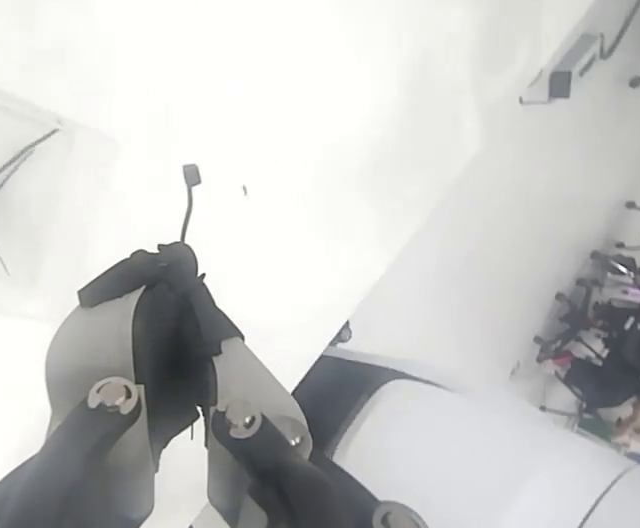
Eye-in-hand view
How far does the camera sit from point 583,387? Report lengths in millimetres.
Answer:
4145 millimetres
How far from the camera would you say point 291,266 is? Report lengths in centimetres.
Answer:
38.2 centimetres
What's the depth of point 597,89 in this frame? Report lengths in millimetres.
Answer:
2857 millimetres
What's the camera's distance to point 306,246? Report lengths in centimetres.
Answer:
38.9 centimetres
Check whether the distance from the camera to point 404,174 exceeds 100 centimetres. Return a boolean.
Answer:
False
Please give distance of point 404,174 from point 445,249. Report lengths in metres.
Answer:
1.868 metres
